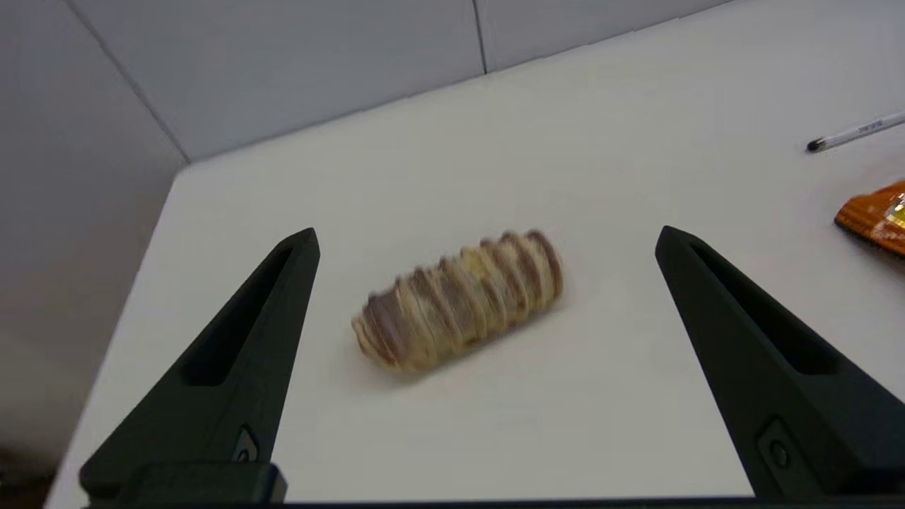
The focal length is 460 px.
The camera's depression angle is 45°.
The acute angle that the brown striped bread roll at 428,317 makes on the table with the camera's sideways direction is 23°.
